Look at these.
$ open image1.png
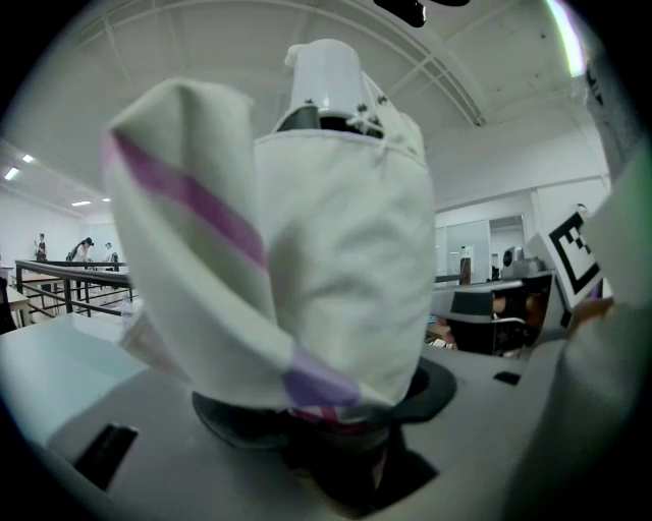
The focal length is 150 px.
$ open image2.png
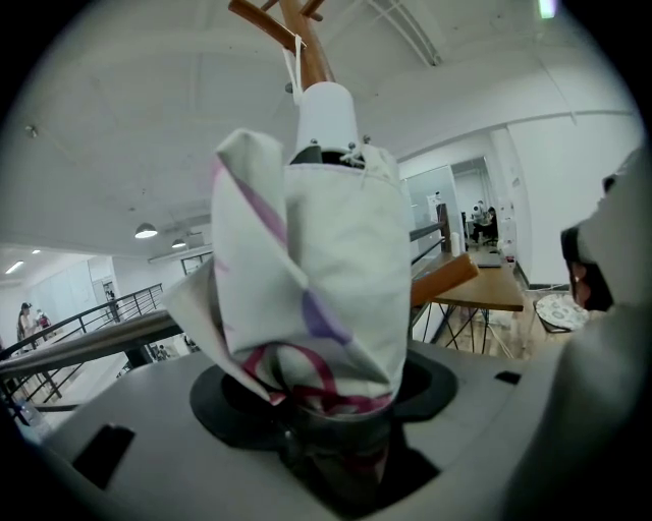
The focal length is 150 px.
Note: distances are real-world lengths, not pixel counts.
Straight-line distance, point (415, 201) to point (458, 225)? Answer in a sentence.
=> distance from point (415, 201) to point (458, 225) is roughly 1.39 m
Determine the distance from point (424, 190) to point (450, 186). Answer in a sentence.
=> Taking depth into account, point (424, 190) and point (450, 186) are 0.73 m apart.
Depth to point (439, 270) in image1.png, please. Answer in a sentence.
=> Along the camera's viewing axis, point (439, 270) in image1.png is 4.19 m out.
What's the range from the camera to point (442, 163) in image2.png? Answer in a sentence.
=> Looking through the camera, point (442, 163) in image2.png is about 3.11 m away.
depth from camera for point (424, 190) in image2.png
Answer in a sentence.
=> The distance from the camera to point (424, 190) in image2.png is 3.68 m.
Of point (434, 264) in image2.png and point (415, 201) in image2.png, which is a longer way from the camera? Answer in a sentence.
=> Out of point (434, 264) in image2.png and point (415, 201) in image2.png, the one further from the camera is point (415, 201) in image2.png.
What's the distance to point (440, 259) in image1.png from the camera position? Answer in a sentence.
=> The estimated depth of point (440, 259) in image1.png from the camera is 4.16 m.
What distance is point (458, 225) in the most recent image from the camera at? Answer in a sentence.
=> Along the camera's viewing axis, point (458, 225) in the most recent image is 3.26 m out.
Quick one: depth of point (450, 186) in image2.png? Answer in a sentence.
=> The depth of point (450, 186) in image2.png is 3.15 m.
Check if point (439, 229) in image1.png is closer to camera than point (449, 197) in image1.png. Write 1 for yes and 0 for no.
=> 0
